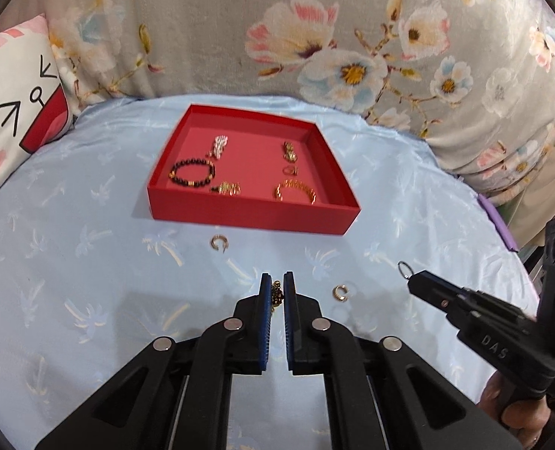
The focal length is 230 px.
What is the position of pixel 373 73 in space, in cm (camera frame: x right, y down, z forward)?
(23.7, -37.0, 44.3)

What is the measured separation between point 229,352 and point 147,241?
196 mm

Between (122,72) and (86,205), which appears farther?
(122,72)

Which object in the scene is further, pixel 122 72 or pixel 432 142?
pixel 432 142

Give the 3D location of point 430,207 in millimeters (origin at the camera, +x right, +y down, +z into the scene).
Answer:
(342, -37, 433)

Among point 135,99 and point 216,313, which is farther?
point 135,99

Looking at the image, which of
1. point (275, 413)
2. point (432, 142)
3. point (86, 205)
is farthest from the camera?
point (432, 142)

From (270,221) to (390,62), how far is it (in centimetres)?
50.4

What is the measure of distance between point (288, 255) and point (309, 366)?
191 mm

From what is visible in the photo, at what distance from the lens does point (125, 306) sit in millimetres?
165

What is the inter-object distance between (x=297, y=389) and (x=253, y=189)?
0.249 meters

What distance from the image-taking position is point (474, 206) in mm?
551

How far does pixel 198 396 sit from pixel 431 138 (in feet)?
2.716

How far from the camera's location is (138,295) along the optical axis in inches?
6.93

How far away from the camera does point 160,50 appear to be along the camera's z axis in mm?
330

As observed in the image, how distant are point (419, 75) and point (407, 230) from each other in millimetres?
441

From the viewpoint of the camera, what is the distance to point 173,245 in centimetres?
22.4

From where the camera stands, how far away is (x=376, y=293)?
24.6cm

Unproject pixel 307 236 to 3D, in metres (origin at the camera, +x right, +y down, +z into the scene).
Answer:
(0.037, 0.014, 0.282)

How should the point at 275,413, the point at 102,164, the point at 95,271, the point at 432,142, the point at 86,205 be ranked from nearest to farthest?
the point at 275,413 < the point at 95,271 < the point at 86,205 < the point at 102,164 < the point at 432,142

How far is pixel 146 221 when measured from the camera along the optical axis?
23.3 centimetres

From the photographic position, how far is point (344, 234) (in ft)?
0.974

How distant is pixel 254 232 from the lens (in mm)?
264
